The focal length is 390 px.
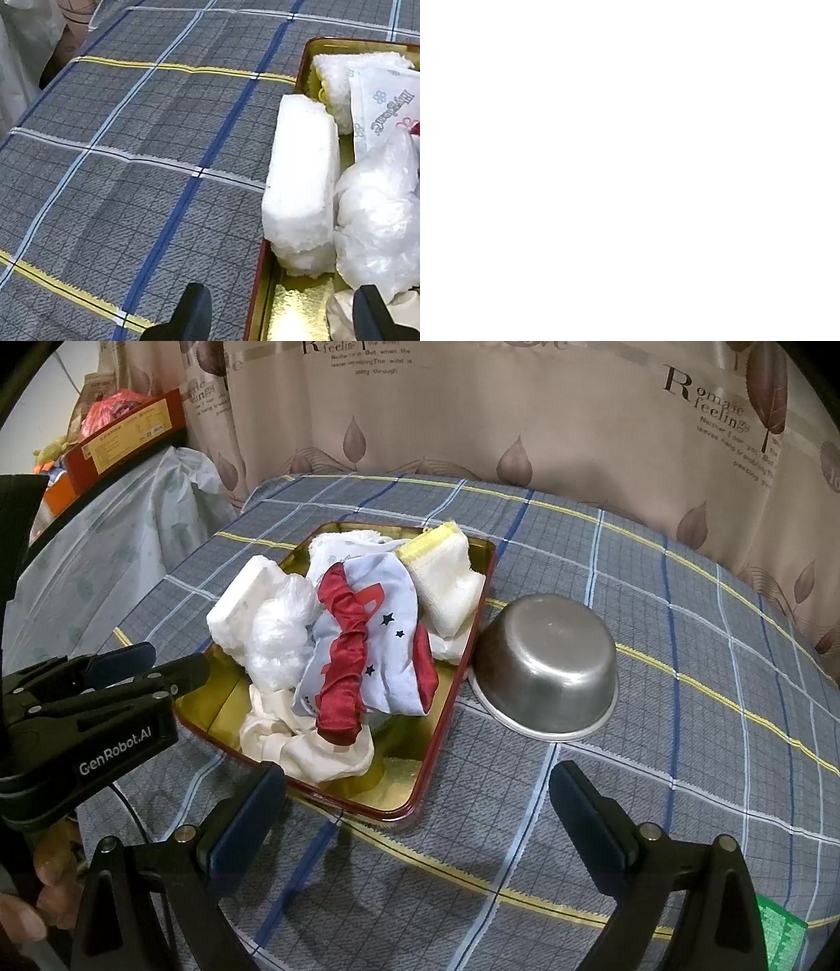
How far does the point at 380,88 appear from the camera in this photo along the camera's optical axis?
20.5 cm

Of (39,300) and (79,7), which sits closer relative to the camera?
(39,300)

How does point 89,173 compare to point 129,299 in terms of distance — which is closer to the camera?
point 129,299

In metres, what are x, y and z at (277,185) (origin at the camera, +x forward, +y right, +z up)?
(0.157, 0.028, -0.006)

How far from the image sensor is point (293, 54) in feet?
1.079

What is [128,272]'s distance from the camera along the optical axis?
22.4 centimetres

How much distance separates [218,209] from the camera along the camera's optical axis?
0.241 m

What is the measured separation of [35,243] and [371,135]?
0.232 meters

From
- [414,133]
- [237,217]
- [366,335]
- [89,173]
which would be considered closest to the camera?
[366,335]

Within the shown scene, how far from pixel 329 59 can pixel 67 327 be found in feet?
0.779

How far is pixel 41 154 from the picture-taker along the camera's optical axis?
0.312 meters

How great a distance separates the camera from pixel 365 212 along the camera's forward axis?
15.2 centimetres

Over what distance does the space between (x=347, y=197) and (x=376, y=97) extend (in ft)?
0.260

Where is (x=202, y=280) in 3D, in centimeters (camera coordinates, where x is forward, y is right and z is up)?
(21.2, -0.5, -6.2)

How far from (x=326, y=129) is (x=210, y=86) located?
17.5 centimetres

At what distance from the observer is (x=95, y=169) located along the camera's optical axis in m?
0.286

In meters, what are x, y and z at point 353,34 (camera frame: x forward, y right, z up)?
(0.336, 0.133, 0.134)

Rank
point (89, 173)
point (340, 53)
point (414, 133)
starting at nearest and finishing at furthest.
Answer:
1. point (414, 133)
2. point (340, 53)
3. point (89, 173)

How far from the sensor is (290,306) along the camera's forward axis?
188 mm

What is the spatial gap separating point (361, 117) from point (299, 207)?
0.085 m

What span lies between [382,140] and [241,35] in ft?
0.732

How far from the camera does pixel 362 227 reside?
151 millimetres

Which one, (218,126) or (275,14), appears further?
(275,14)
